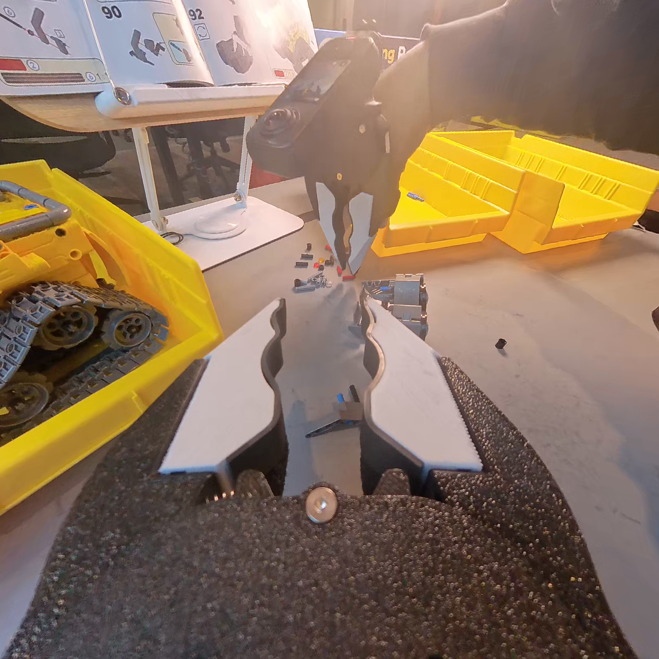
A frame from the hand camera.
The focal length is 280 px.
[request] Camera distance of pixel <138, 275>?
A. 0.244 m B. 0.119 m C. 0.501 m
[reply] A
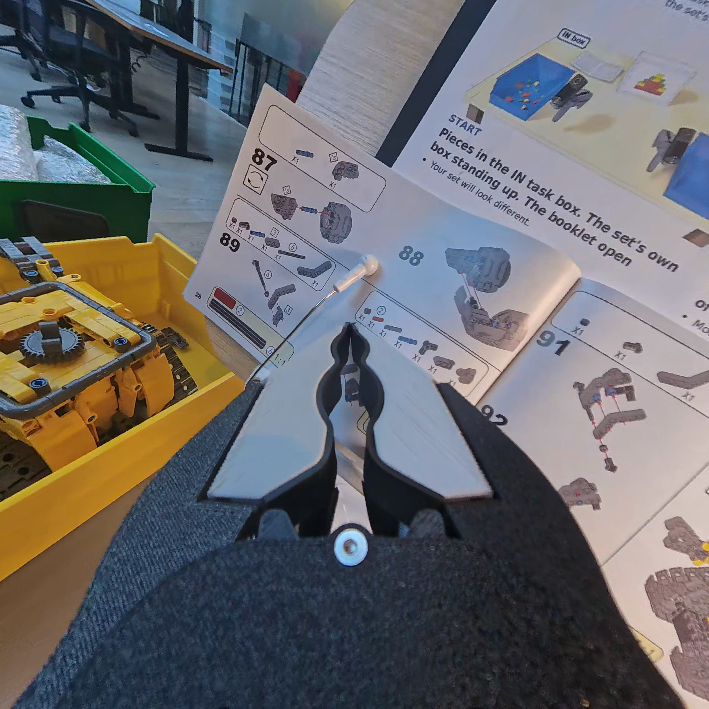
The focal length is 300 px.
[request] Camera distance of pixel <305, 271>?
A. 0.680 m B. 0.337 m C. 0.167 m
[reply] C
